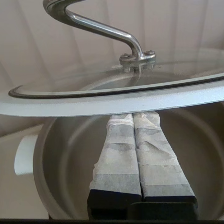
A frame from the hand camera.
Q1. depth check: the empty pot @ <63, 155> vs pixel <41, 195>, which is farther
A1. The empty pot @ <63, 155>

Q2. Taking 900 millimeters as the threshold, is pixel <183, 17> beyond it from the camera?
A2. No

Q3. Please verify whether the lens is less than 920 millimeters from pixel <63, 39>.
A3. Yes

